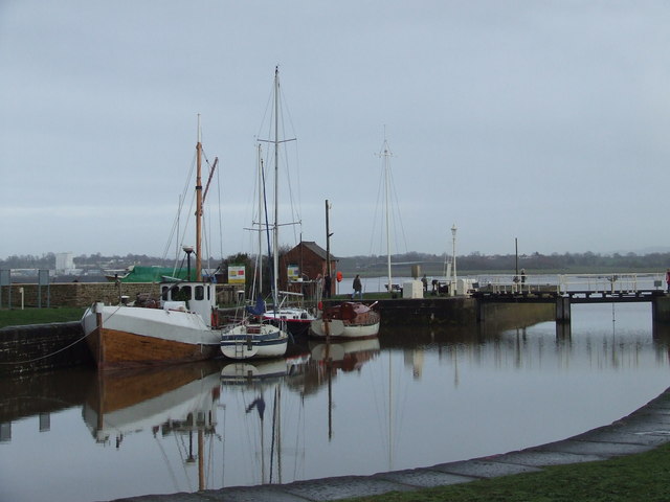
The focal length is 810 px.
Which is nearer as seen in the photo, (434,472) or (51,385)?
(434,472)

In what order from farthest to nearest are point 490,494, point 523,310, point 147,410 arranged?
point 523,310, point 147,410, point 490,494

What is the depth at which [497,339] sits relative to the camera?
42188mm

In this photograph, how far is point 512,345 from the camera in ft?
127

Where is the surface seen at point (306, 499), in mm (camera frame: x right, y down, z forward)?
(-362, 3123, 10227)

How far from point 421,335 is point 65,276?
4065 cm

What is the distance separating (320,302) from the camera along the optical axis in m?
46.1

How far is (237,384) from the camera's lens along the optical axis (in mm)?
25719

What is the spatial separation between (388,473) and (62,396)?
44.2 feet

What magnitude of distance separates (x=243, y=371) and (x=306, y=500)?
740 inches

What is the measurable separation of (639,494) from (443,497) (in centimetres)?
220

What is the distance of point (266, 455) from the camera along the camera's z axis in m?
15.8

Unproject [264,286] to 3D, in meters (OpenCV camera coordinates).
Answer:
(-5.05, 2.50, 58.16)

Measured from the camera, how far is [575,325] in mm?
52312

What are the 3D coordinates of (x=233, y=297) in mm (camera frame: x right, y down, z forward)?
(-6409, 2955, 51656)

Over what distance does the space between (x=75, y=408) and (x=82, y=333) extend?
8309 millimetres

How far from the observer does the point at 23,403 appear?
2105cm

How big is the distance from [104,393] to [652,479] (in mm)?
16910

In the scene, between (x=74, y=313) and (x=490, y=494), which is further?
(x=74, y=313)

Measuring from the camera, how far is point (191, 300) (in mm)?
32094

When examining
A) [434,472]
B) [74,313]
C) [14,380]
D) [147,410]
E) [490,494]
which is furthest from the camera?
[74,313]

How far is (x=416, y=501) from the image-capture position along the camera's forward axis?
9336 mm

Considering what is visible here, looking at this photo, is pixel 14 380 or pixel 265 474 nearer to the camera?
pixel 265 474
